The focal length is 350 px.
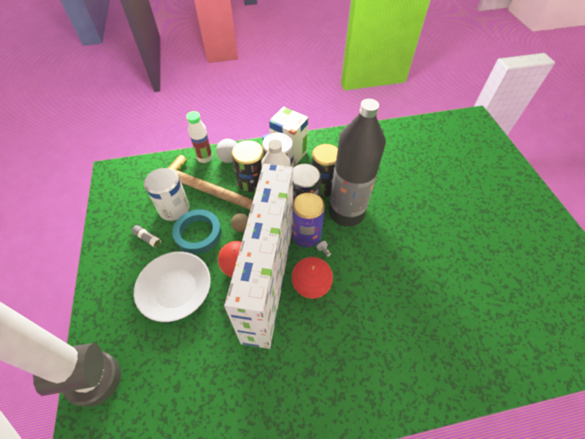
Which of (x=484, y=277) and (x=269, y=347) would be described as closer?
(x=269, y=347)

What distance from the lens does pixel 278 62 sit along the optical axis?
257.1cm

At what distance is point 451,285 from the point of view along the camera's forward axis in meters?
0.748

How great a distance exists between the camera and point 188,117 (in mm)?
844

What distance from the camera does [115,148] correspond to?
2.070 metres

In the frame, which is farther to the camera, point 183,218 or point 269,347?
point 183,218

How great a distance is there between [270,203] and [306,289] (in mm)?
187

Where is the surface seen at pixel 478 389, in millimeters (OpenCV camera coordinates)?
(334, 305, 634)

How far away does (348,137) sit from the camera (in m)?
0.642

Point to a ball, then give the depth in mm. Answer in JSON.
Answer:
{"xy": [239, 222], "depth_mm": 792}

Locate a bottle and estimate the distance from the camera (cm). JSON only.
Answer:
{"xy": [199, 137], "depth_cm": 87.8}

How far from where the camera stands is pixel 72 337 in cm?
68.6

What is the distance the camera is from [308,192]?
0.750 metres

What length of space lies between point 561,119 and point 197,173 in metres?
2.383

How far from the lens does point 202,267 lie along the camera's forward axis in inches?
29.59

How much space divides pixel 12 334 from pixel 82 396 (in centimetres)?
24.0

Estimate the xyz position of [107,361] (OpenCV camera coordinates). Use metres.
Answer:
(-0.330, 0.253, 0.628)

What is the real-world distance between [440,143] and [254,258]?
0.698m

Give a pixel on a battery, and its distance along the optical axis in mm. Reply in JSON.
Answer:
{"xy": [146, 236], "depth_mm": 793}

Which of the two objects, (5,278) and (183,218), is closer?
(183,218)

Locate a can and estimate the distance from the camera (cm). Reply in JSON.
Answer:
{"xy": [167, 193], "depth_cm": 76.0}
